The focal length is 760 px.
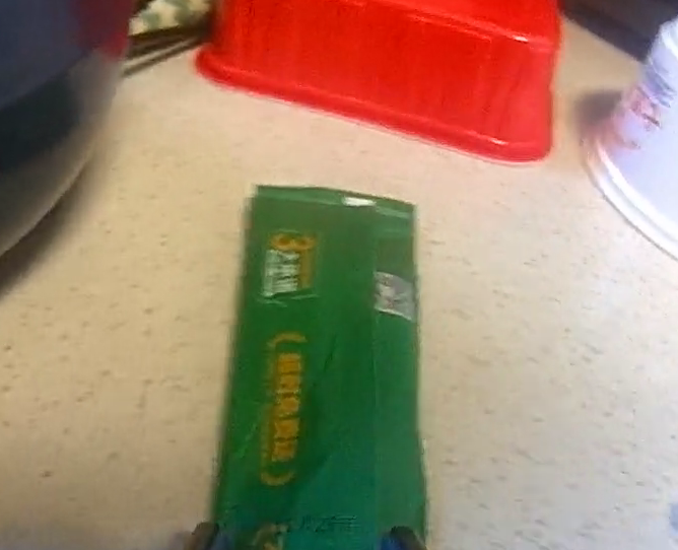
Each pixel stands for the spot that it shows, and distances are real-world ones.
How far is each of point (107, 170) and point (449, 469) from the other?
165 mm

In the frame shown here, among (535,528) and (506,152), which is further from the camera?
(506,152)

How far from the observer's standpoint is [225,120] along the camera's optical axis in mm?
312

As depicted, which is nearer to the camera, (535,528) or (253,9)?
(535,528)

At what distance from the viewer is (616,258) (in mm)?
287

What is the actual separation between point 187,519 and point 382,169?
0.169m

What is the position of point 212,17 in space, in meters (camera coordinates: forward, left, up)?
(0.346, 0.058, 0.123)

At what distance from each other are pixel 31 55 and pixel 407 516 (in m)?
0.131

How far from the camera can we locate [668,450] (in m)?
0.218

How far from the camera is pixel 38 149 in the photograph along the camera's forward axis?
178mm

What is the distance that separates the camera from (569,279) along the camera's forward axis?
0.887 feet

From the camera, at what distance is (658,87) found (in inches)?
11.73

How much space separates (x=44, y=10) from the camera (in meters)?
0.155

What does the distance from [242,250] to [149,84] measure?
117mm

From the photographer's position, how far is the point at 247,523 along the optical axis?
5.98 inches

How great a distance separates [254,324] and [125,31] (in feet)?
0.296

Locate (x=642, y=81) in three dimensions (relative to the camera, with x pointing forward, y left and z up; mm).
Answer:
(311, -133, 87)

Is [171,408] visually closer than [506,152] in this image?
Yes

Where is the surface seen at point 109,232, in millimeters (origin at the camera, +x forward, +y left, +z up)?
(248, 77, 15)

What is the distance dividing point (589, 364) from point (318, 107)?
16.2 centimetres

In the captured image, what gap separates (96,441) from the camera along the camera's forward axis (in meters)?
0.187
